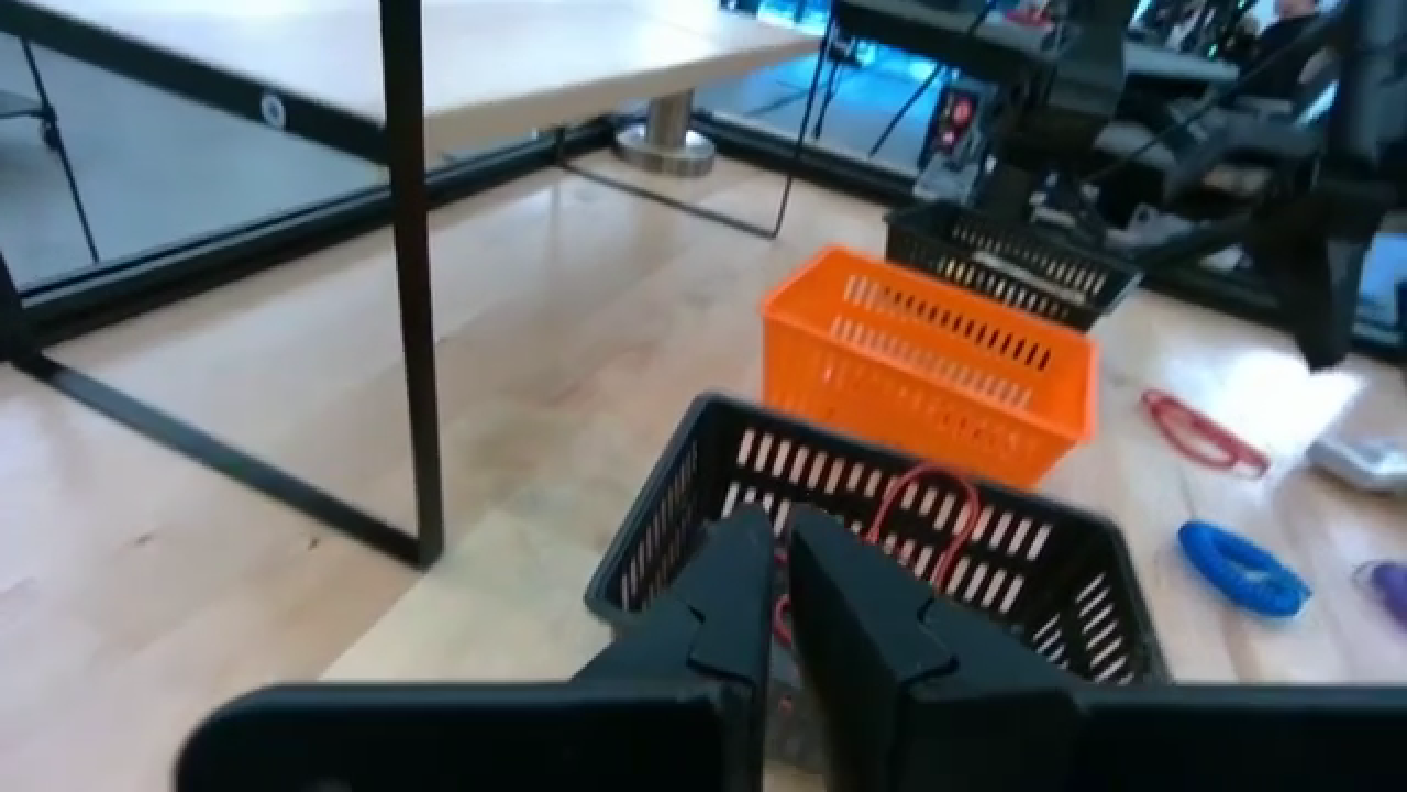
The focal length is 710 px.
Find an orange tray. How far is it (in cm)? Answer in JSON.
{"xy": [946, 348], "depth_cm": 40.1}
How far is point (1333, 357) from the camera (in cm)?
30.3
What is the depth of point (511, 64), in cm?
24.0
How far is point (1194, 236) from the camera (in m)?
0.63
